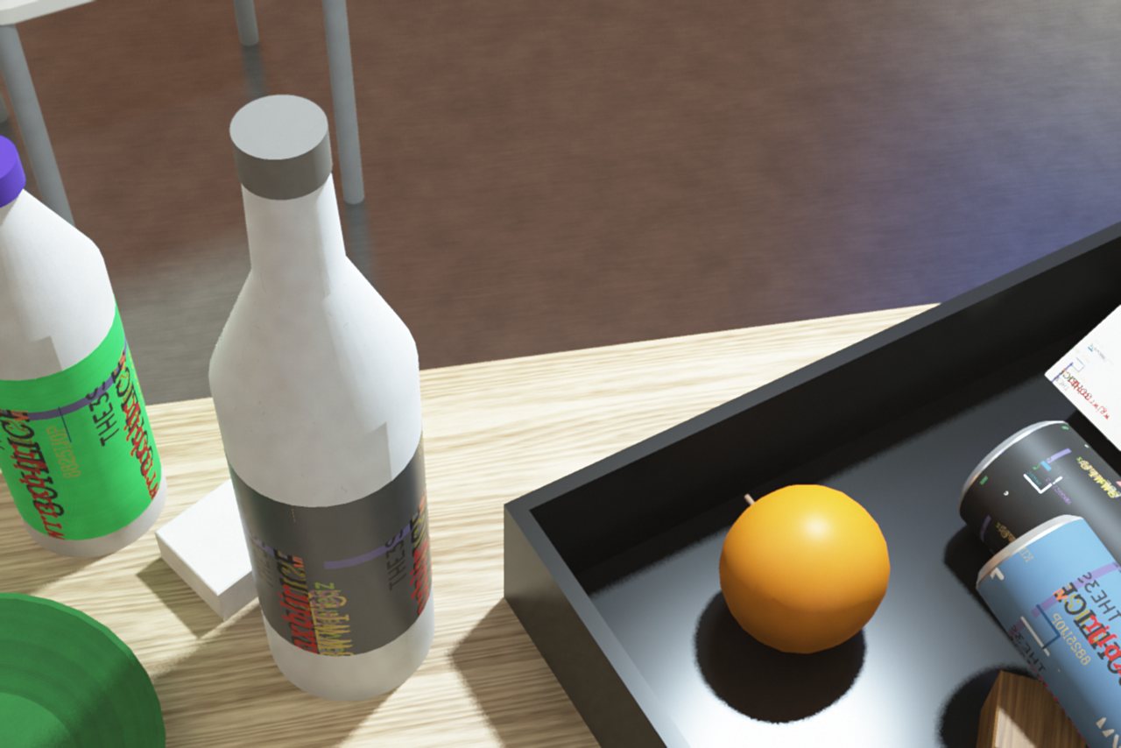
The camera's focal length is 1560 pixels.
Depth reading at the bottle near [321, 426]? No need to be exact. 0.5 m
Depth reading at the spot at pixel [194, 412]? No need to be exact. 0.8 m
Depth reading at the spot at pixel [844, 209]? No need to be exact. 2.1 m
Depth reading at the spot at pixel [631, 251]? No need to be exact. 2.1 m
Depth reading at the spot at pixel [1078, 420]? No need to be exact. 0.8 m
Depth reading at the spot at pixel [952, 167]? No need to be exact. 2.2 m
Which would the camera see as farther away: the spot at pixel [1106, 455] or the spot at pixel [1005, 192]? The spot at pixel [1005, 192]
